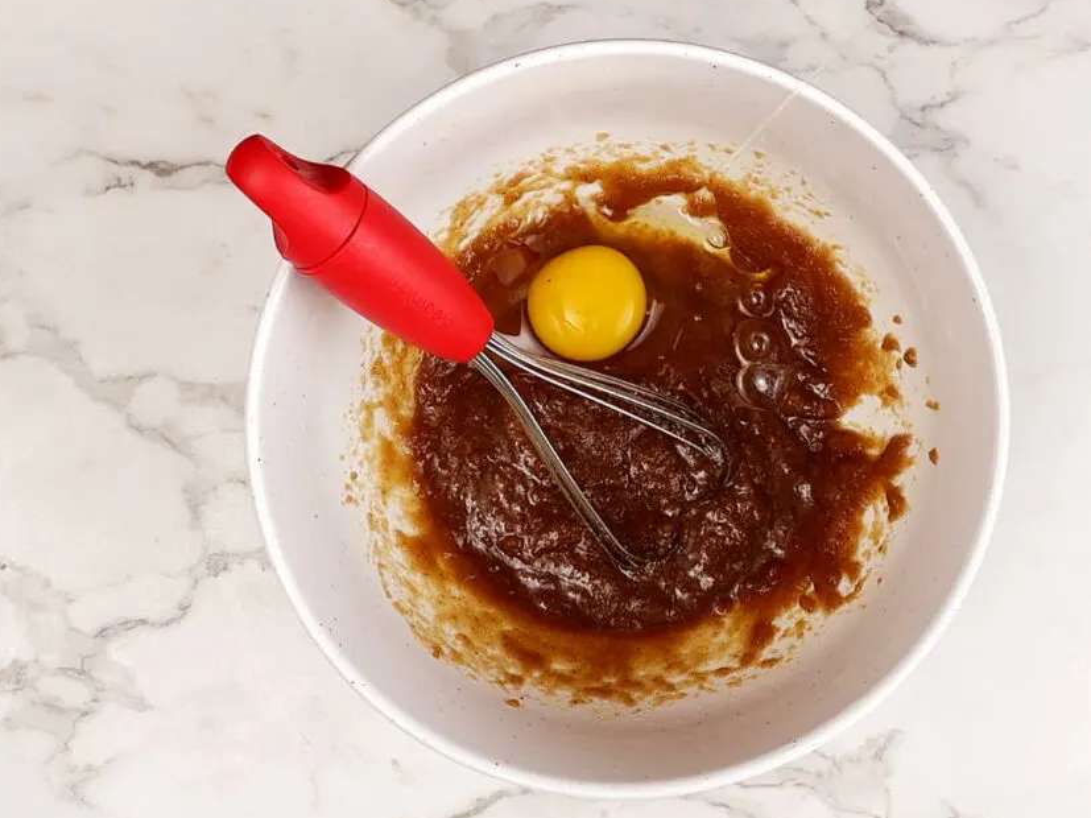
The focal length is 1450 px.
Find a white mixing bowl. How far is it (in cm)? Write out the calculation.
Position in the image: (868, 242)
Edges: (392, 717), (873, 133)
Span in pixels = √((873 − 392)² + (717 − 133)²) = 757 px
Actual span ≈ 25.2 cm
Distance = focal length × actual span / span in pixels = 1450 × 25.2 / 757 = 48.3 cm
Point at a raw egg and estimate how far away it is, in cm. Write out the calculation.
Position in the image: (587, 304)
Edges: (533, 327), (643, 279)
Span in pixels = √((643 − 533)² + (327 − 279)²) = 120 px
Actual span ≈ 4.2 cm
Distance = focal length × actual span / span in pixels = 1450 × 4.2 / 120 = 50.8 cm
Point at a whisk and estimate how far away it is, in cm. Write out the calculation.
Position in the image: (437, 306)
Edges: (234, 152), (724, 472)
Span in pixels = √((724 − 234)² + (472 − 152)²) = 585 px
Actual span ≈ 17.6 cm
Distance = focal length × actual span / span in pixels = 1450 × 17.6 / 585 = 43.6 cm
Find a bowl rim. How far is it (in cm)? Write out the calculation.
Position in the image: (818, 730)
Edges: (542, 789), (759, 65)
Span in pixels = √((759 − 542)² + (789 − 65)²) = 756 px
Actual span ≈ 24.1 cm
Distance = focal length × actual span / span in pixels = 1450 × 24.1 / 756 = 46.2 cm
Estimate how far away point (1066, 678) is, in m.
0.552
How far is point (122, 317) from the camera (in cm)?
54.7
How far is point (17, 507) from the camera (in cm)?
55.3
